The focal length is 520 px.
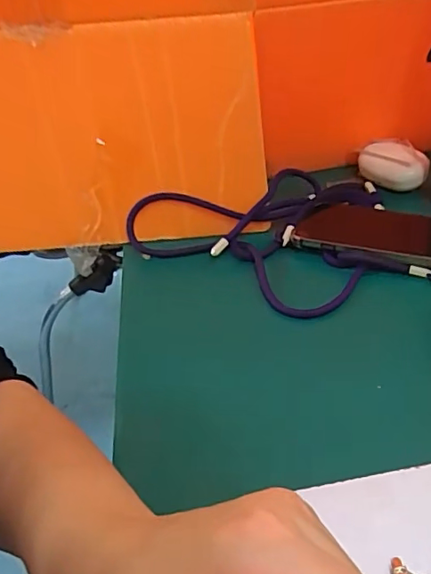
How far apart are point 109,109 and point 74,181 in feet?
0.272

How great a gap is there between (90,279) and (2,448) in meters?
0.836

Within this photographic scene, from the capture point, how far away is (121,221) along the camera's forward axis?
1.898ft

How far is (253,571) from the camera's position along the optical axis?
0.425 ft

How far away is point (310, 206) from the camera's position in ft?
1.833

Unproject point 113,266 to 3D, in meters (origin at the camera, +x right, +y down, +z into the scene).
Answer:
(-0.189, -0.031, 1.102)

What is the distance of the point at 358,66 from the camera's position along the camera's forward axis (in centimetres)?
60.0

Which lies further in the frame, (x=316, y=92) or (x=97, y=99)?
(x=316, y=92)

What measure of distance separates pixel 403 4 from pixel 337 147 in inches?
9.59

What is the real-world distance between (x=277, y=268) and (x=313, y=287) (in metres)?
0.043

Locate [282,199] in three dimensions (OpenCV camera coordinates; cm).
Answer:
(7.4, -8.6, 54.5)

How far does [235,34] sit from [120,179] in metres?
0.176

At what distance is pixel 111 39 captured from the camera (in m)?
0.520

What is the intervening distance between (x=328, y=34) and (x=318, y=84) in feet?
0.287

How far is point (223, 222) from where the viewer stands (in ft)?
1.844

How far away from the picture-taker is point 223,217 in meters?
0.560

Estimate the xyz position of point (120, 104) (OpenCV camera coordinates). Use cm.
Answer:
(-8.1, -16.5, 54.1)

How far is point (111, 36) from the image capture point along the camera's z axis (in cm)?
51.9

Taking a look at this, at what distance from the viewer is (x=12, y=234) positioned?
1.973 feet
